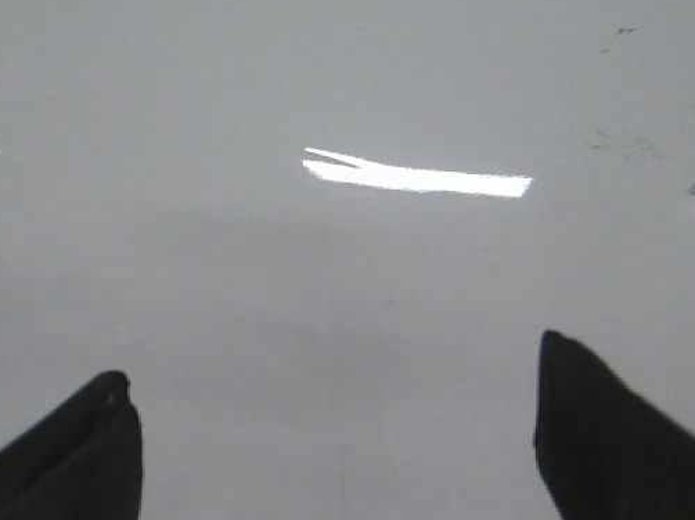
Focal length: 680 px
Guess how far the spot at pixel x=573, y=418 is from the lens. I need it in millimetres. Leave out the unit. 103
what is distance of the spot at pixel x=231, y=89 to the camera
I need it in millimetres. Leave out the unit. 342
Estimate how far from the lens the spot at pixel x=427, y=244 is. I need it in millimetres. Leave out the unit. 347
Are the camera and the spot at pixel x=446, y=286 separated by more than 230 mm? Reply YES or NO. YES
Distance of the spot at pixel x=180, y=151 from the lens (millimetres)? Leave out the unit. 345
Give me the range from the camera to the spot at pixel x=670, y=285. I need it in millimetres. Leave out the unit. 349
